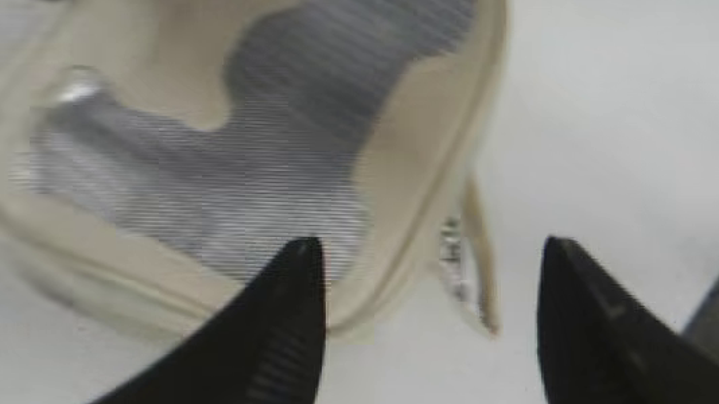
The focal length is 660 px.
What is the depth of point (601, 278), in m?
0.100
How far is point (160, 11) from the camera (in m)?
0.232
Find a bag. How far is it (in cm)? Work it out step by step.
Location: (256, 104)
Edge pixels: (0, 74), (496, 74)
Apparent size = 496 - 0 = 496 px
Real size: about 16.8 cm
Distance = focal length * real size / apparent size = 660 * 16.8 / 496 = 22.4 cm
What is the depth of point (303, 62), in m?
0.235
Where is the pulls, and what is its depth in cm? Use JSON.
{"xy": [453, 251], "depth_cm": 36.3}
